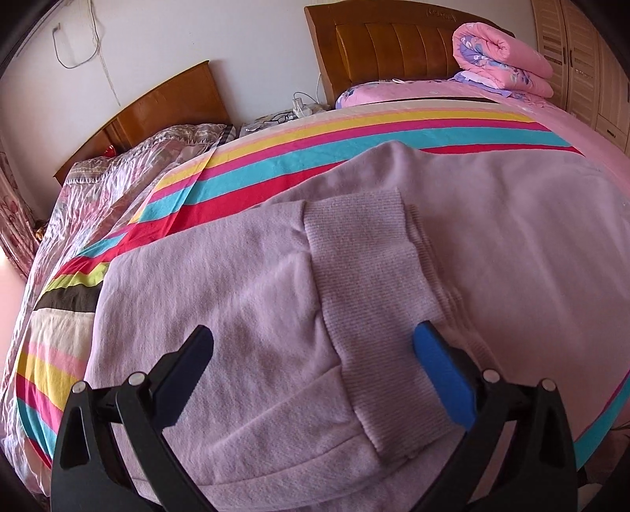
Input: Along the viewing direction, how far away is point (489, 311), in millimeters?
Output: Around 111 mm
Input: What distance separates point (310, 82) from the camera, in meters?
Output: Around 1.177 m
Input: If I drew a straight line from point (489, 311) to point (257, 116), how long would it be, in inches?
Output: Around 60.9 in
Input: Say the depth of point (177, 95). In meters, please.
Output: Around 1.000 m
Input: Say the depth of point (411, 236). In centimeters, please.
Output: Around 13.3 cm
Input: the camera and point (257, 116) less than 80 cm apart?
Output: No
